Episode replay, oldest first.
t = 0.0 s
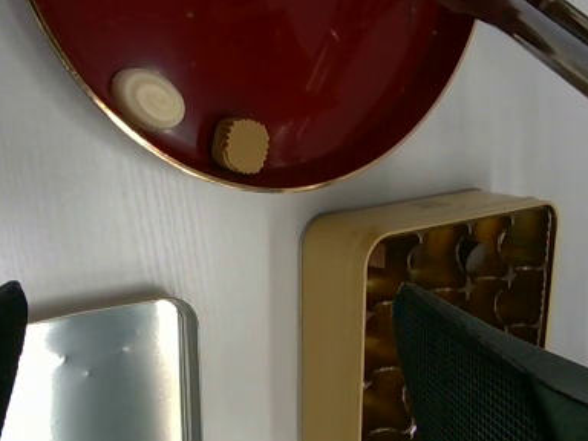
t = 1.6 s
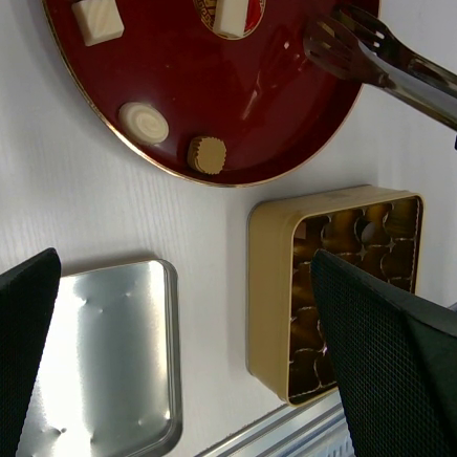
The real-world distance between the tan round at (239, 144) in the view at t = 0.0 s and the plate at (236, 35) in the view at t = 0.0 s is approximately 6 centimetres.
